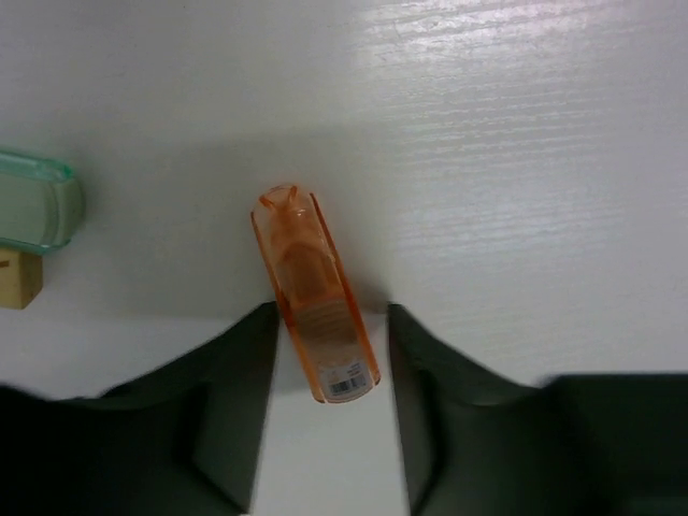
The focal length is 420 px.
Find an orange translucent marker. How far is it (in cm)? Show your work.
Pixel: (315, 312)
Edge pixels: (272, 188), (355, 399)
Span in the image = √((355 - 272)² + (399 - 188)²) = 227 px
True span ≈ 7.0 cm
Distance = focal length × true span / span in the image = 420 × 7.0 / 227 = 13.0 cm
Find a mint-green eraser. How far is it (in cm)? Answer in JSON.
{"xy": [31, 202], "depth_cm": 11.7}
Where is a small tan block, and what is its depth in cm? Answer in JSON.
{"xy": [16, 277], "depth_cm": 12.3}
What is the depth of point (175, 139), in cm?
11.8
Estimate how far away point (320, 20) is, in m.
0.107
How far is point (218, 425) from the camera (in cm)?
8.5
